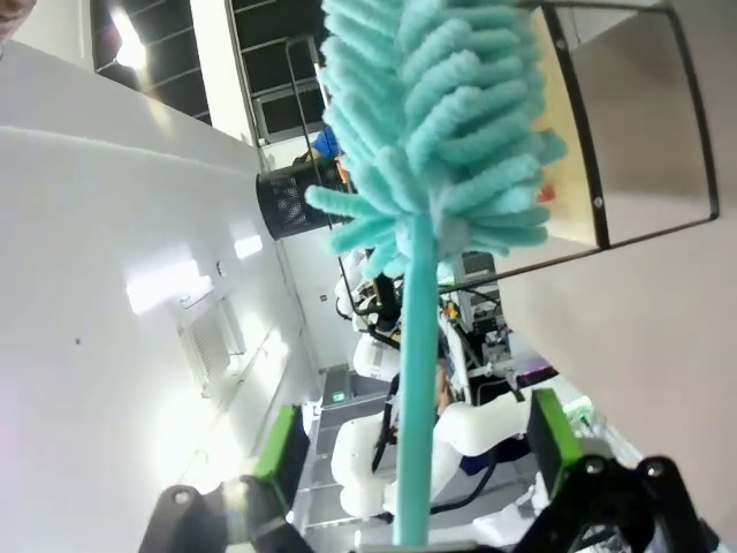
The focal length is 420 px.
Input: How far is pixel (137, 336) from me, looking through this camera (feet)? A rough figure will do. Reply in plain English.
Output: From where the picture was taken, pixel (137, 336) is about 7 feet away.
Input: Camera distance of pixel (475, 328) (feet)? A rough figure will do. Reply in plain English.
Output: The range from the camera to pixel (475, 328) is 8 feet.
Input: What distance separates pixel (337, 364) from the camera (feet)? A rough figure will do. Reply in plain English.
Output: The camera depth at pixel (337, 364) is 21 feet.
